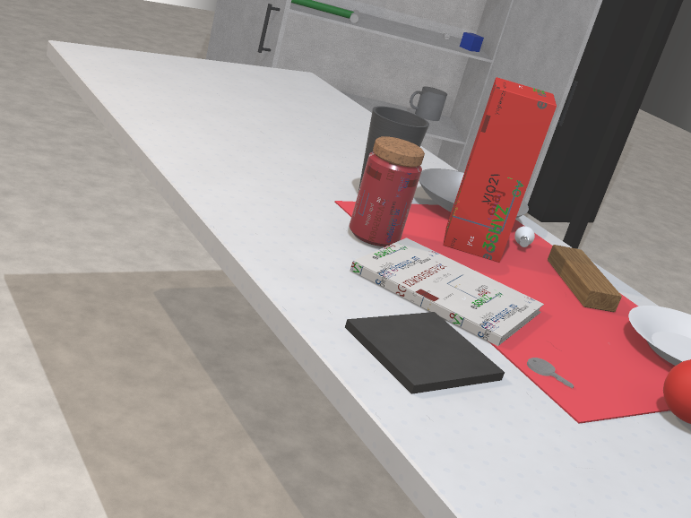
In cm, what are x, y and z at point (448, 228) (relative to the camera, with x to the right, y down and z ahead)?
(12.3, -3.6, 105.0)

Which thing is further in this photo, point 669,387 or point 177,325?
point 177,325

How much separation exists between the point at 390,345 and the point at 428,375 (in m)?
0.050

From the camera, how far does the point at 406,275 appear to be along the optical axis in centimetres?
92.3

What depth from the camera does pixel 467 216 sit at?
1.041m

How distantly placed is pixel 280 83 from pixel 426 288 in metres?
0.784

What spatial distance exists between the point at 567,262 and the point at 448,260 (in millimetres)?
162

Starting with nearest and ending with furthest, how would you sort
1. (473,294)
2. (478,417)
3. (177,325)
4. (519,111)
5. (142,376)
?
1. (478,417)
2. (473,294)
3. (519,111)
4. (142,376)
5. (177,325)

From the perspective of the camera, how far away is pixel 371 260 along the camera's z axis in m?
0.936

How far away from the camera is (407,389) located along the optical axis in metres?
0.741

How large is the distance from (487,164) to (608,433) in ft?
1.205

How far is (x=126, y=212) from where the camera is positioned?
2455mm

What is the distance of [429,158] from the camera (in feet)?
4.574

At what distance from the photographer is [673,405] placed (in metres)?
0.799

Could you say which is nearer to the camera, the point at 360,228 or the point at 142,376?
the point at 360,228

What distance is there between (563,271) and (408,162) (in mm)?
247

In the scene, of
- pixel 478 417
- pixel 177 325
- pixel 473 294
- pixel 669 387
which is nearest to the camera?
pixel 478 417

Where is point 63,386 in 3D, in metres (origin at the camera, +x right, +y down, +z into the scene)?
(-0.537, 0.243, 1.673)

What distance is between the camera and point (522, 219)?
1236 mm

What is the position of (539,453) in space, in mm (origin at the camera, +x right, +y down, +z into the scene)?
(155, 156, 706)

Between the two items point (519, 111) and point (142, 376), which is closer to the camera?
point (519, 111)

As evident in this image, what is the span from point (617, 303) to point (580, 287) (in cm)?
4.5

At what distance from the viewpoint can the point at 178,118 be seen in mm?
1246
